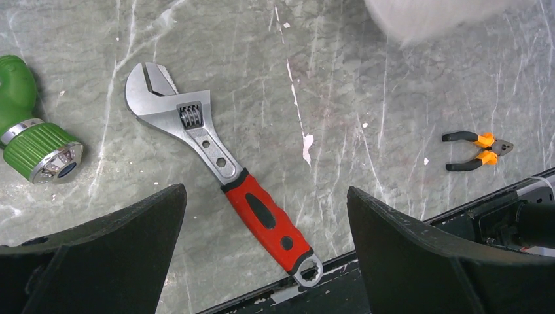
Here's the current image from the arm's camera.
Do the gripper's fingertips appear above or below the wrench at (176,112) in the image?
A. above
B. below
B.
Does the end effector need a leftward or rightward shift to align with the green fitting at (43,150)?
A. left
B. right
A.
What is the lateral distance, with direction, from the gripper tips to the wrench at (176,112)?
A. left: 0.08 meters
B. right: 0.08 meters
A.
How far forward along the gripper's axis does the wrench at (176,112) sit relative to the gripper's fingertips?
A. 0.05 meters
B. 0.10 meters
B.
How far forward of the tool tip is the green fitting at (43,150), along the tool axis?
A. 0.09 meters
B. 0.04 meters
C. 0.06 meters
B.
